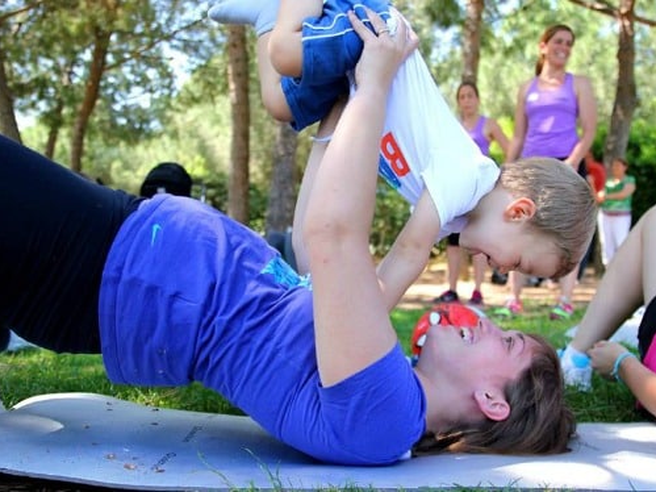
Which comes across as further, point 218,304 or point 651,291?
point 651,291

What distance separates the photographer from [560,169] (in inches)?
95.4

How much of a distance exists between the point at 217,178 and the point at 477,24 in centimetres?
1416

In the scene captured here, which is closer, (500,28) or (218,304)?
(218,304)

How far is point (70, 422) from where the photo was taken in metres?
2.45

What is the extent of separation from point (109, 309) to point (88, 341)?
0.14 m

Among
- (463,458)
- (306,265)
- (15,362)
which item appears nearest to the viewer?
(463,458)

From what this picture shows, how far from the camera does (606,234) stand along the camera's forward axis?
33.1 feet

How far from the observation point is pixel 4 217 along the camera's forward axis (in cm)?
193

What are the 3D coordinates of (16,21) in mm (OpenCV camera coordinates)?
(-5548, -3991, 14143)

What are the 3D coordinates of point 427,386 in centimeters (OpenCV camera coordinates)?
(27, 38, 217)

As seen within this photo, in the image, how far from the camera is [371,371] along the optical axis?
187cm

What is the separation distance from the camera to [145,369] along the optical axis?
6.78 ft

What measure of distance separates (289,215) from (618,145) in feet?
16.3

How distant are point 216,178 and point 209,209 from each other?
858 inches

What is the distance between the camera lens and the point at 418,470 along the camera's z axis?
6.67 ft

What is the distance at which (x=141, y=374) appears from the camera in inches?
81.9

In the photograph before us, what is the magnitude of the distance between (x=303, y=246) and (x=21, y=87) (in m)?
14.6

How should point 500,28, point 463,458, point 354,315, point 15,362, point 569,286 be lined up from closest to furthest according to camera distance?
point 354,315, point 463,458, point 15,362, point 569,286, point 500,28

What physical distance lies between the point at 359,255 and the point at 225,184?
69.1 ft

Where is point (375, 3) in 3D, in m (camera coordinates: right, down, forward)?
(0.15, -0.76, 2.49)

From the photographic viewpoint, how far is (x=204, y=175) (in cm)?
2509

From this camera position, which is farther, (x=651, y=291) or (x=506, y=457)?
(x=651, y=291)
